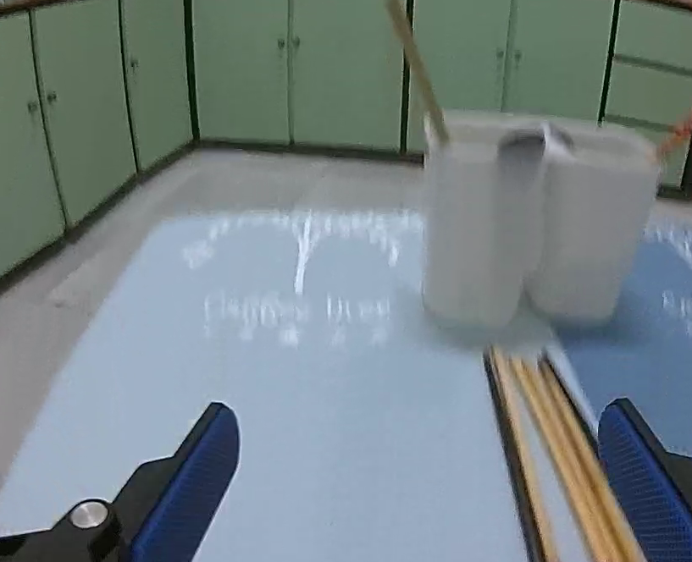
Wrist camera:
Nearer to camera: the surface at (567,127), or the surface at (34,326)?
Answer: Closer: the surface at (567,127)
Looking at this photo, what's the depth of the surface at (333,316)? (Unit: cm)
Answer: Somewhere near 34.9 cm.
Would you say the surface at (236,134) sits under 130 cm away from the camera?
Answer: no
